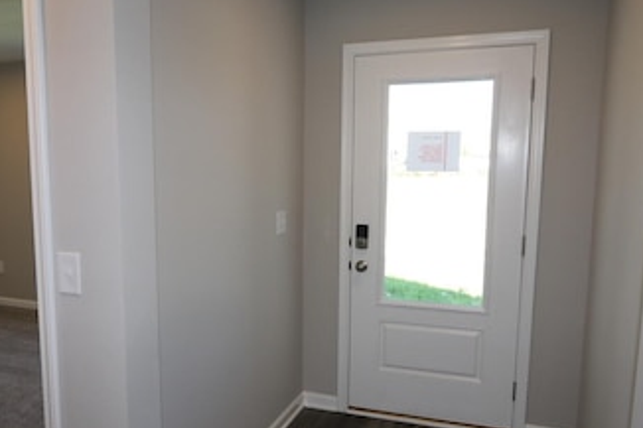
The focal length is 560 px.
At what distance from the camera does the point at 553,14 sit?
9.77 feet

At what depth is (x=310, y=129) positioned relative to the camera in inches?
133

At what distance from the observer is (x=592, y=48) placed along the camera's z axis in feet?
9.65

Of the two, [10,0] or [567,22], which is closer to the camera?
[567,22]

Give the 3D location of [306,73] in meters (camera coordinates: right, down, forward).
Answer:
(-0.10, -0.82, 3.36)

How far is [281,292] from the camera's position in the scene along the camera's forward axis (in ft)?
10.2

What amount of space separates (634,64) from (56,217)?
213 centimetres

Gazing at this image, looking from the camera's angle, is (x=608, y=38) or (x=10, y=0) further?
(x=10, y=0)

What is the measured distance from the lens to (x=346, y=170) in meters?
3.31

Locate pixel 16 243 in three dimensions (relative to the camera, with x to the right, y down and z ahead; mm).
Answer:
(-3224, 315, 5650)

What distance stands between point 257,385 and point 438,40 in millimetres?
2073

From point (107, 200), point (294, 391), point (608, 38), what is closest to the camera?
point (107, 200)

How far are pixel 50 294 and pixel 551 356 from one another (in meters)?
2.59

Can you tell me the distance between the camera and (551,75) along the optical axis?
3.00 m

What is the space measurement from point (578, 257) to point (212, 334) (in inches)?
76.7

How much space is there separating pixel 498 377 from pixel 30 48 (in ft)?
9.22

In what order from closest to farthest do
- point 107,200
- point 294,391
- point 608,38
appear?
point 107,200
point 608,38
point 294,391

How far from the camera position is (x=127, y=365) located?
162cm

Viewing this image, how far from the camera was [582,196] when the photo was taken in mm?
3003

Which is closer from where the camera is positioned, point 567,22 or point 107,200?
point 107,200

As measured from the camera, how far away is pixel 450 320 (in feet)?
10.6

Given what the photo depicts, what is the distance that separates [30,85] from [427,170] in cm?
214

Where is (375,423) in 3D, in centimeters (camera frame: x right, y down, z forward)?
(31, 126, 334)
